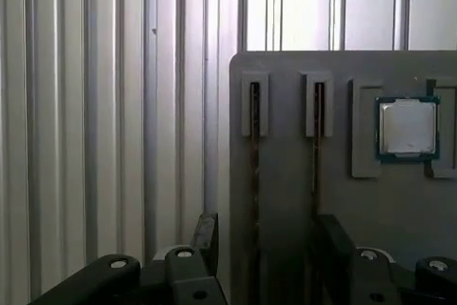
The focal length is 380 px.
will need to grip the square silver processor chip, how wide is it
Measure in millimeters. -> 33
